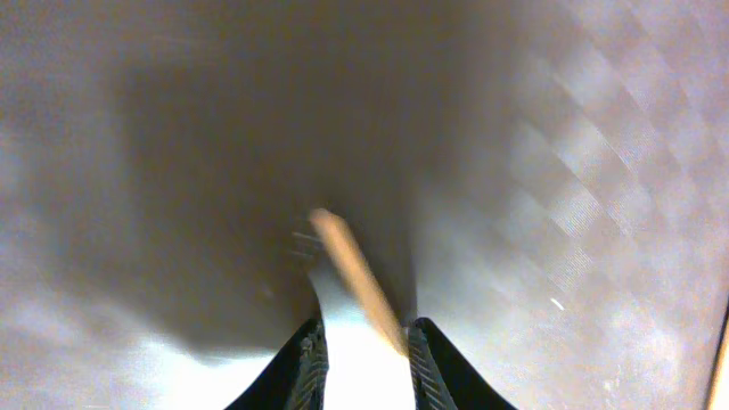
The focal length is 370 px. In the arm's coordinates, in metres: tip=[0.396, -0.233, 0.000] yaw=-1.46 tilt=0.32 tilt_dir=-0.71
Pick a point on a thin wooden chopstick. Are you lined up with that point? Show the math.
Thin wooden chopstick: pixel (355, 279)
Going straight down, the gripper lands at: (360, 328)
Error right in the picture ≈ -0.001 m
Error up in the picture ≈ 0.014 m
Picture right, in the arm's axes = (cos(yaw), sin(yaw)) = (cos(-1.46), sin(-1.46)) = (0.111, -0.994)
Picture up, in the arm's axes = (-sin(yaw), cos(yaw)) = (0.994, 0.111)
Move = error right · picture right + error up · picture up = -0.001 · (0.111, -0.994) + 0.014 · (0.994, 0.111) = (0.014, 0.003) m
Goal = tip + move = (0.396, -0.233) + (0.014, 0.003) = (0.410, -0.230) m
Distance to move = √(0.014² + 0.003²) = 0.014 m
Lined up (within 0.02 m)? 0.014 < 0.02, so yes
